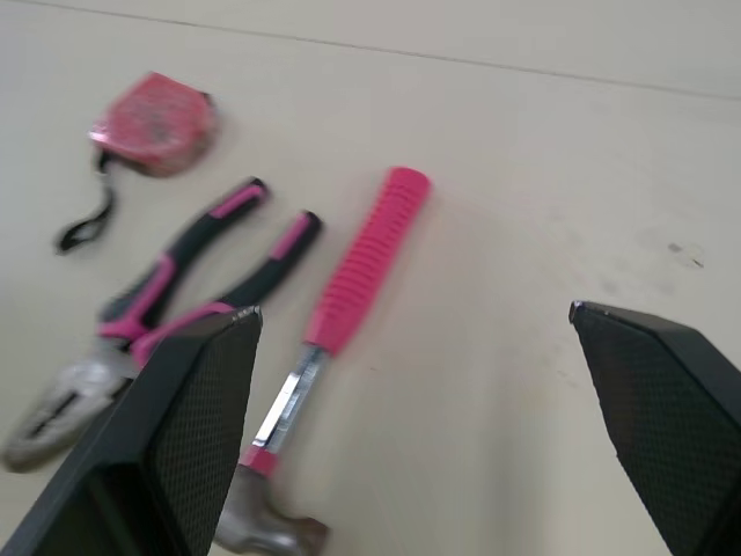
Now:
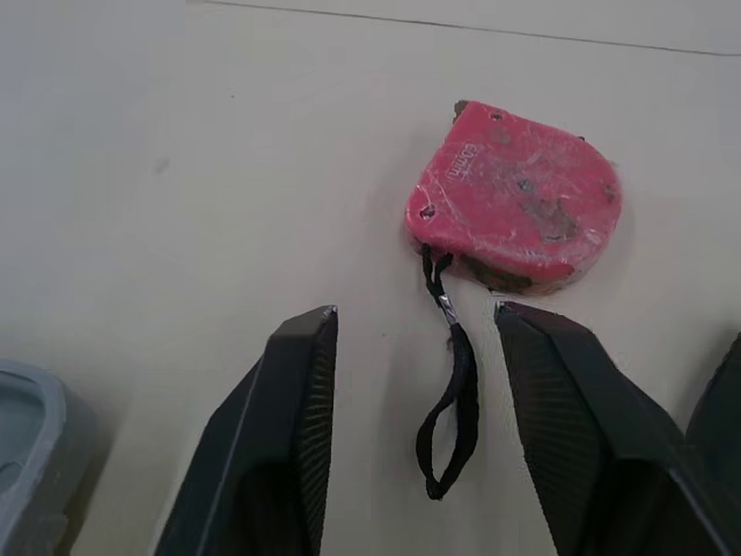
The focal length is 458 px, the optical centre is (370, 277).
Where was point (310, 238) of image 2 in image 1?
[56, 142]
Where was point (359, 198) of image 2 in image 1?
[91, 122]
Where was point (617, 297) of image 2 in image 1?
[204, 172]
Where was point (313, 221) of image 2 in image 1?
[61, 134]
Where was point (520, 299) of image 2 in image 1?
[154, 173]
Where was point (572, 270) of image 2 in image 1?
[170, 155]
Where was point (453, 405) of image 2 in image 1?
[93, 217]
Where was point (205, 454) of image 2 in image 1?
on the gripper
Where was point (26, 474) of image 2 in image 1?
out of view
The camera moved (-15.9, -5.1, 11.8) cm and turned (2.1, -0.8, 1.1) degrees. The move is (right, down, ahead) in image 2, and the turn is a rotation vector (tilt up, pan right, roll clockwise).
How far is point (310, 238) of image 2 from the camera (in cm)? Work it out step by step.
Same point in image 1: (56, 142)
Lens distortion: small
Without the rotation = (56, 142) rotated by (-2.1, 0.8, -1.1) degrees = (66, 167)
Parallax in x = 66 - 310 = -244 px
Pixels from centre = 66 - 370 = -304 px
Depth = (focal length * move right - pixels from centre * move ahead) / parallax = (458 * (-15.9) - (-304) * 11.8) / (-244) = (-7282.2 - (-3587.2)) / (-244) = -3695 / (-244) = 15.1 cm
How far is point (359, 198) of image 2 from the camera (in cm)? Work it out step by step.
Same point in image 1: (91, 122)
Lens distortion: small
Without the rotation = (91, 122) rotated by (-2.1, 0.8, -1.1) degrees = (100, 147)
Parallax in x = 100 - 359 = -259 px
Pixels from centre = 100 - 370 = -270 px
Depth = (focal length * move right - pixels from centre * move ahead) / parallax = (458 * (-15.9) - (-270) * 11.8) / (-259) = (-7282.2 - (-3186)) / (-259) = -4096.2 / (-259) = 15.8 cm
